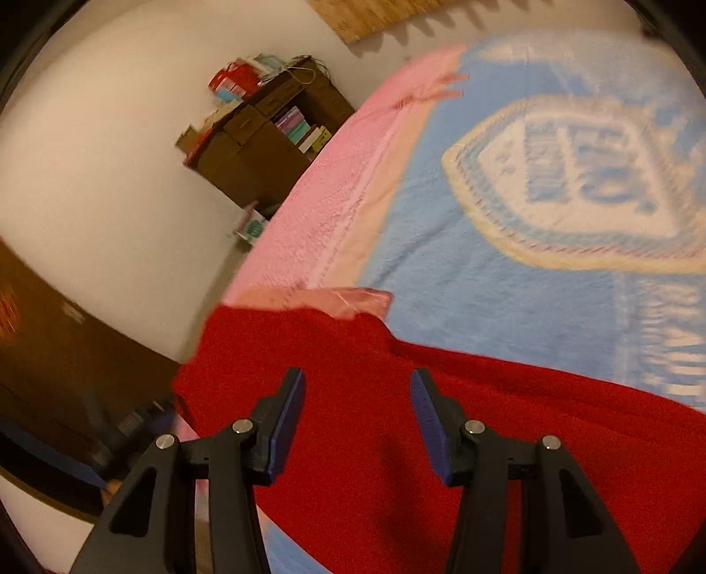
Q: Tell me if the surface at <449, 416> is farther away than the surface at <131, 227>.
A: no
Q: Give an estimate of the distance between the surface at <449, 416> and the surface at <131, 227>. Report lengths in cm.
A: Roughly 198.3 centimetres in a straight line.
Q: Which object lies further away from the lens, the surface at <264, 102> or the surface at <336, 345>?
A: Looks like the surface at <264, 102>.
Q: Distance of the surface at <381, 112> from the lens (cm)?
A: 46.2 centimetres or so.
